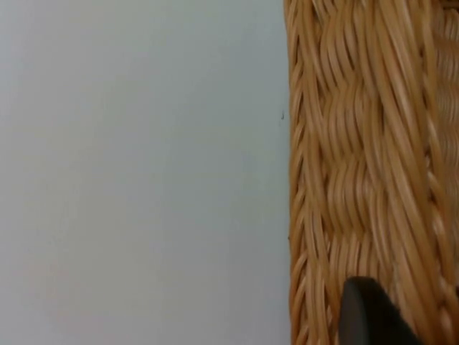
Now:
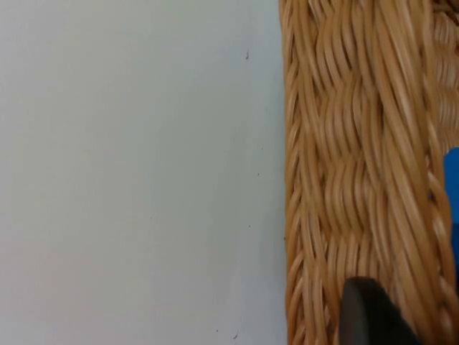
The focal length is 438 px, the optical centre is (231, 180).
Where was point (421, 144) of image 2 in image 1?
moved
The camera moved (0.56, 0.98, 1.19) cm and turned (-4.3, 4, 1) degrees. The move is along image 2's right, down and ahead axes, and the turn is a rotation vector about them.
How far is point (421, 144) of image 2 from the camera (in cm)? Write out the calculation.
In image 1: it moved, so can't triangulate
Estimated depth ~ 12.1 cm
